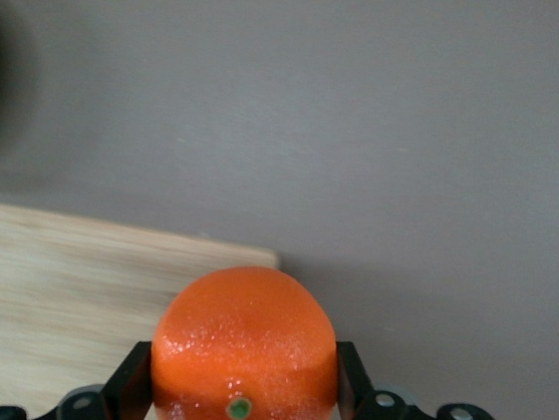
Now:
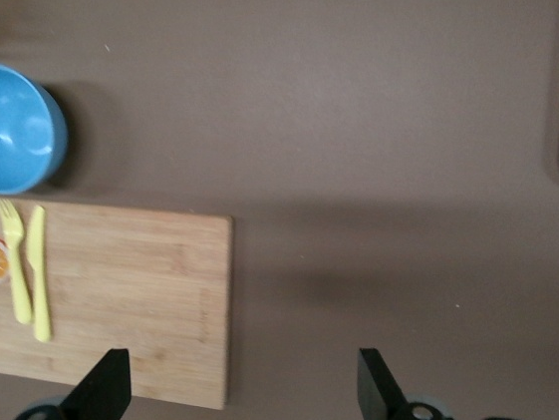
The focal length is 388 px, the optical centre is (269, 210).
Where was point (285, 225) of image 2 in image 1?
[367, 274]
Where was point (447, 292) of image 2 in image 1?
out of view
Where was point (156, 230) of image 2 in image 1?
[136, 265]
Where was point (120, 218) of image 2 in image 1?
[64, 236]
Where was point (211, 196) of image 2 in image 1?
[244, 211]
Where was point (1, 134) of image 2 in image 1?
out of view
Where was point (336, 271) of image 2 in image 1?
[442, 357]
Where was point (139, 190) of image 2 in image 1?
[111, 188]
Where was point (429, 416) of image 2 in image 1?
on the gripper
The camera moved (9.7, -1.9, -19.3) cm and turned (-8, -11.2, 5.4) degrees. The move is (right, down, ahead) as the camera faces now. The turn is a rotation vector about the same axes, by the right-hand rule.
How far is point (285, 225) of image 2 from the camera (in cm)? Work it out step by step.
Match in image 1: (367, 274)
Lens distortion: small
Without the rotation = (367, 274) rotated by (8, 11.2, -5.4) degrees = (455, 208)
Shift in x = 455 - 285 = 170 px
Pixels from centre = 455 - 269 = 186 px
Depth = (focal length · move right - pixels from centre · move ahead) / shift = (388 · 9.7 - 186 · (-19.3)) / 170 = (3763.6 - (-3589.8)) / 170 = 7353.4 / 170 = 43.3 cm
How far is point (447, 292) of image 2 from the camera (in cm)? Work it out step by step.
Match in image 1: out of view, so can't triangulate
Depth by eye ≈ 41.6 cm
